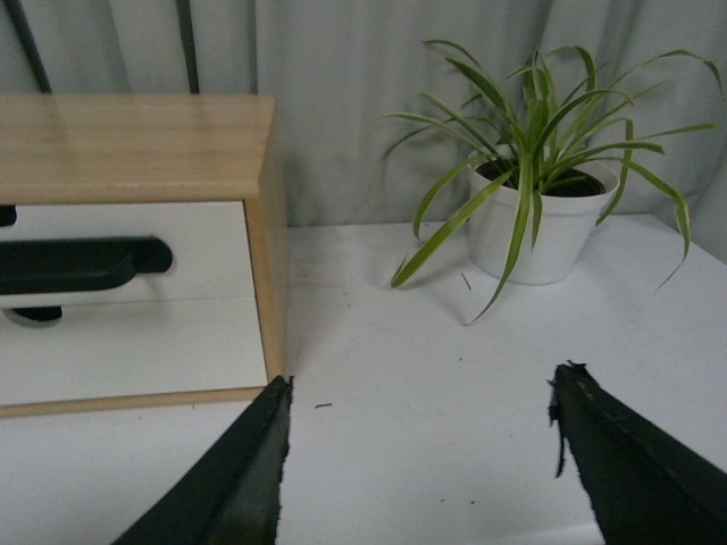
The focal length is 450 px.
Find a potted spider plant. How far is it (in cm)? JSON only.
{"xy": [539, 210], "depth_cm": 45.7}
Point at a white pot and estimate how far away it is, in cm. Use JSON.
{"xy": [569, 216], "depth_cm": 52.0}
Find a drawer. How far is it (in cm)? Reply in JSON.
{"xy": [206, 233], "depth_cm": 30.7}
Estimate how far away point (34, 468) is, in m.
0.352
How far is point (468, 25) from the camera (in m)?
0.545
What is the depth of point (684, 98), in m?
0.618
